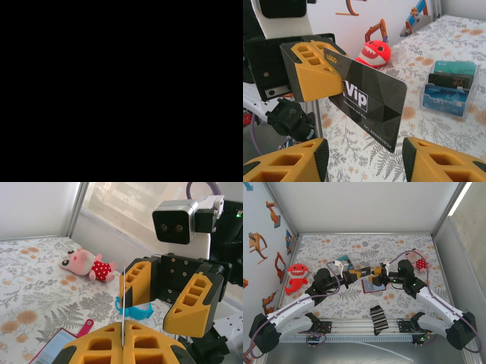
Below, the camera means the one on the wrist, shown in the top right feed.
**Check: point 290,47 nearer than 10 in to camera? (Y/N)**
Y.

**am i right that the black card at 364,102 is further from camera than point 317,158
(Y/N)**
Y.

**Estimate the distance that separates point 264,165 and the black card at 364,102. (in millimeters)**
Around 65 mm.

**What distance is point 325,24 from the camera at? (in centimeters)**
Around 63.1 cm.

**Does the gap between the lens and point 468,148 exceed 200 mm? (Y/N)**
Y.

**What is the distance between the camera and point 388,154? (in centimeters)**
Around 34.6 cm.

